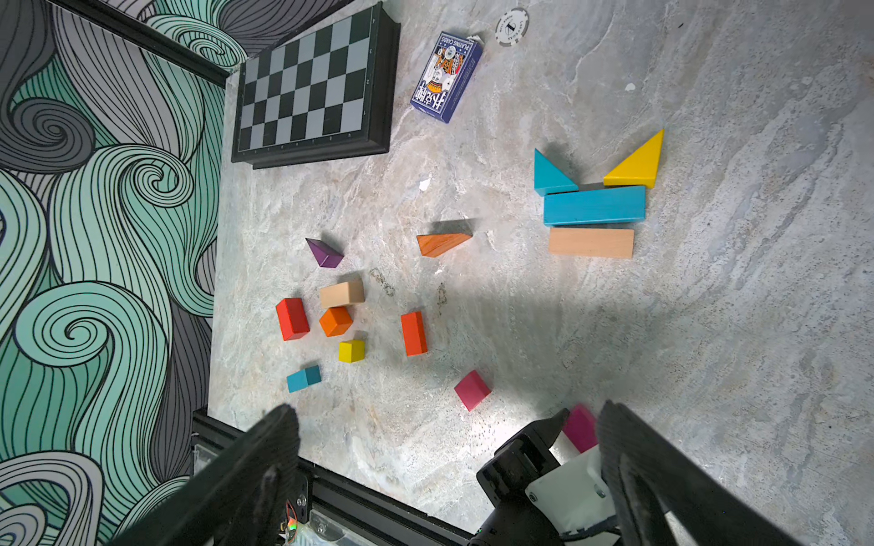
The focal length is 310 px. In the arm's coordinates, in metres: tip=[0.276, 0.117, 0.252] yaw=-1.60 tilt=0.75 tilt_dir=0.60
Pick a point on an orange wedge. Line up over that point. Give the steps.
Orange wedge: pixel (441, 242)
Going straight down, the gripper lands at: (564, 352)
Error right in the picture ~ -0.126 m
Error up in the picture ~ 0.110 m
Picture right, in the arm's axes = (cos(yaw), sin(yaw)) = (cos(-1.60), sin(-1.60)) = (-0.029, -1.000)
Picture up, in the arm's axes = (-sin(yaw), cos(yaw)) = (1.000, -0.029)
Move = error right * picture right + error up * picture up = -0.126 * (-0.029, -1.000) + 0.110 * (1.000, -0.029) = (0.114, 0.123) m
Target = tip + move = (0.276, 0.117) + (0.114, 0.123) = (0.390, 0.240) m
Distance to move = sqrt(0.114**2 + 0.123**2) = 0.168 m
Lined up before the move (within 0.02 m)? 0.168 >= 0.02, so no
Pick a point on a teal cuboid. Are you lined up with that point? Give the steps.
Teal cuboid: pixel (594, 206)
Going straight down, the gripper lands at: (564, 352)
Error right in the picture ~ 0.033 m
Error up in the picture ~ 0.132 m
Picture right, in the arm's axes = (cos(yaw), sin(yaw)) = (cos(-1.60), sin(-1.60)) = (-0.029, -1.000)
Picture up, in the arm's axes = (-sin(yaw), cos(yaw)) = (1.000, -0.029)
Move = error right * picture right + error up * picture up = 0.033 * (-0.029, -1.000) + 0.132 * (1.000, -0.029) = (0.131, -0.037) m
Target = tip + move = (0.276, 0.117) + (0.131, -0.037) = (0.407, 0.080) m
Distance to move = sqrt(0.131**2 + (-0.037)**2) = 0.136 m
Lined up (within 0.02 m)? 0.136 >= 0.02, so no
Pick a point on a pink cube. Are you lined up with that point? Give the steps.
Pink cube: pixel (472, 390)
Going straight down, the gripper lands at: (564, 352)
Error right in the picture ~ -0.098 m
Error up in the picture ~ -0.045 m
Picture right, in the arm's axes = (cos(yaw), sin(yaw)) = (cos(-1.60), sin(-1.60)) = (-0.029, -1.000)
Picture up, in the arm's axes = (-sin(yaw), cos(yaw)) = (1.000, -0.029)
Move = error right * picture right + error up * picture up = -0.098 * (-0.029, -1.000) + (-0.045) * (1.000, -0.029) = (-0.042, 0.099) m
Target = tip + move = (0.276, 0.117) + (-0.042, 0.099) = (0.234, 0.216) m
Distance to move = sqrt((-0.042)**2 + 0.099**2) = 0.108 m
Lined up (within 0.02 m)? 0.108 >= 0.02, so no
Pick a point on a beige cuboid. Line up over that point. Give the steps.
Beige cuboid: pixel (590, 242)
Going straight down, the gripper lands at: (564, 352)
Error right in the picture ~ 0.028 m
Error up in the picture ~ 0.100 m
Picture right, in the arm's axes = (cos(yaw), sin(yaw)) = (cos(-1.60), sin(-1.60)) = (-0.029, -1.000)
Picture up, in the arm's axes = (-sin(yaw), cos(yaw)) = (1.000, -0.029)
Move = error right * picture right + error up * picture up = 0.028 * (-0.029, -1.000) + 0.100 * (1.000, -0.029) = (0.099, -0.031) m
Target = tip + move = (0.276, 0.117) + (0.099, -0.031) = (0.375, 0.086) m
Distance to move = sqrt(0.099**2 + (-0.031)**2) = 0.104 m
Lined up before the move (within 0.02 m)? 0.104 >= 0.02, so no
